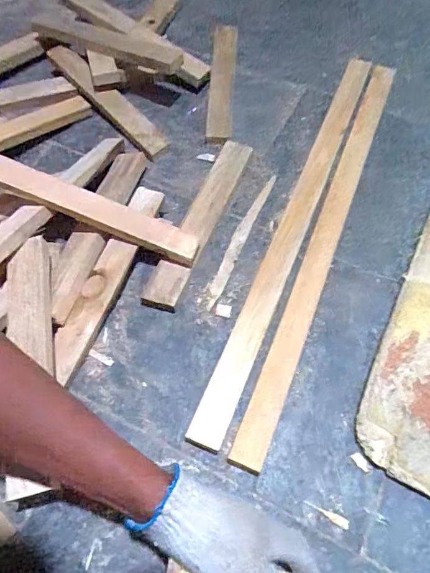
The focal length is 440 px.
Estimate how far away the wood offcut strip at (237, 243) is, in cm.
58.9
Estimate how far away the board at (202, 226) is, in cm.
58.9
